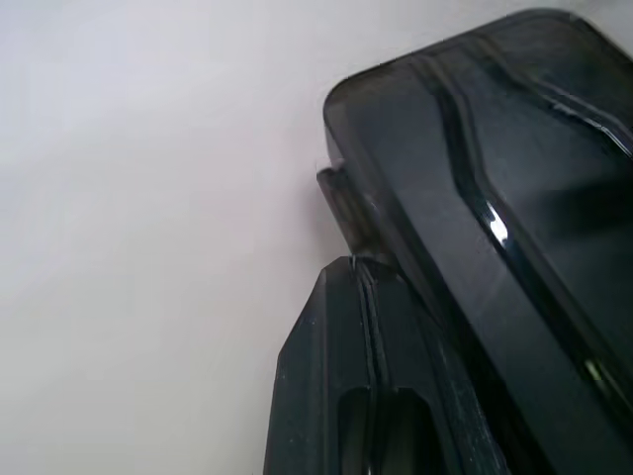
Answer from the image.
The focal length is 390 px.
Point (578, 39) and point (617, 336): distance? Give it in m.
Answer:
0.084 m
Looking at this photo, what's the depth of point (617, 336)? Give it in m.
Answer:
0.070 m
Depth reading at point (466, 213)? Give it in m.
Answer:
0.084 m
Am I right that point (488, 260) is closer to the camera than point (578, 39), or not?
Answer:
yep
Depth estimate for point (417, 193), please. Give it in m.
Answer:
0.087 m
